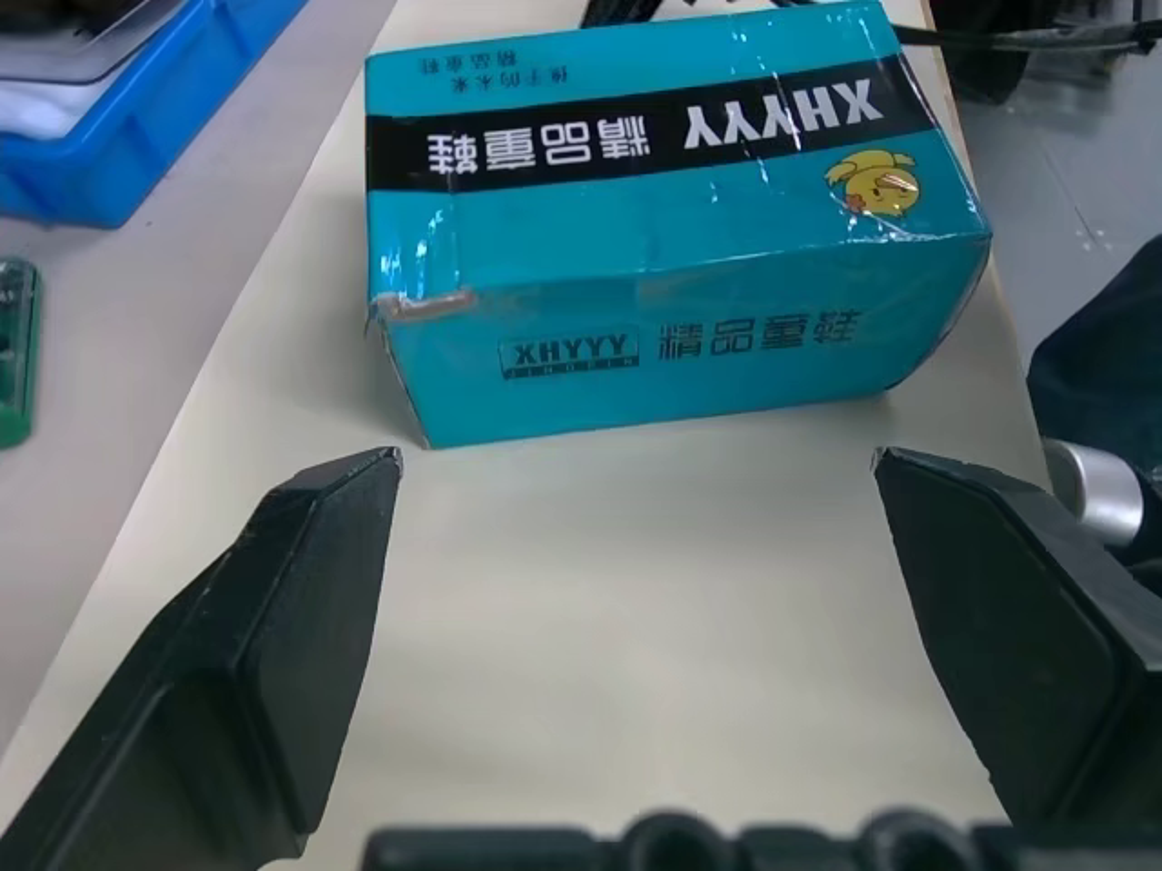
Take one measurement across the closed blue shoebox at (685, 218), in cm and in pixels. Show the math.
Physical span ~ 20.7 cm
Opposite edges: (369, 255), (971, 185)
Apparent span = sqrt((971 - 369)**2 + (255 - 185)**2) = 606 px
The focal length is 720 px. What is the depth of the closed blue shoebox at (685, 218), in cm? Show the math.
Distance = focal length * physical span / apparent span = 720 * 20.7 / 606 = 24.6 cm
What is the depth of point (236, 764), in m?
0.062
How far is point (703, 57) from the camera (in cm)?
27.7
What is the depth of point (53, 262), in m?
0.383
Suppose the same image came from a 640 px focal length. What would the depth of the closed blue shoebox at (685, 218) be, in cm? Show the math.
Distance = focal length * physical span / apparent span = 640 * 20.7 / 606 = 21.9 cm
